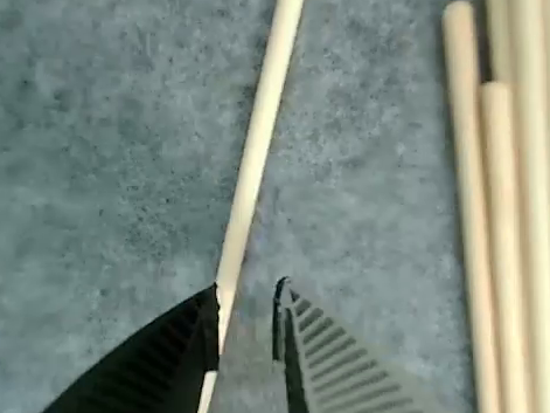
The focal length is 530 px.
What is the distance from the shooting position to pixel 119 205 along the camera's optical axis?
0.495 ft

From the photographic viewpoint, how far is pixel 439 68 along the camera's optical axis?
0.147 m

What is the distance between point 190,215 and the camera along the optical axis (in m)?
0.152

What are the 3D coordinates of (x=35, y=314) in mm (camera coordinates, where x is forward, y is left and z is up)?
(158, 73, -33)

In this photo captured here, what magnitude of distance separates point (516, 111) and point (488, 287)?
0.050 meters

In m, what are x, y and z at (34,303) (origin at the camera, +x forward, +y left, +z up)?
(0.157, 0.073, -0.029)

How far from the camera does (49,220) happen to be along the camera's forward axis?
0.151 meters

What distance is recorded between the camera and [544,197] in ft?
0.484

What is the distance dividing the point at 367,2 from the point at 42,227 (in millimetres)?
110

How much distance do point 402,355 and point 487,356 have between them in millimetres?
24

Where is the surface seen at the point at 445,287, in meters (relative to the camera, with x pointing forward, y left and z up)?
(0.160, -0.050, -0.024)

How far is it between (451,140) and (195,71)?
0.239ft

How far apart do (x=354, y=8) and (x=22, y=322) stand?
0.132 meters

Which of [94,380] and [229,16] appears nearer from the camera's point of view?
[94,380]

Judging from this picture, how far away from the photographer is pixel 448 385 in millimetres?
166

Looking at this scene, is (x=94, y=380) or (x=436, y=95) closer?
(x=94, y=380)

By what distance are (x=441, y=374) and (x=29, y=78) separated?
5.82 inches

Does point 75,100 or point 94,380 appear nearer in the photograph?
point 94,380

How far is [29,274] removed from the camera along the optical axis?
0.508 feet

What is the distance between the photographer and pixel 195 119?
147 millimetres

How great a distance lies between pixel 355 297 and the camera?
16.0 centimetres
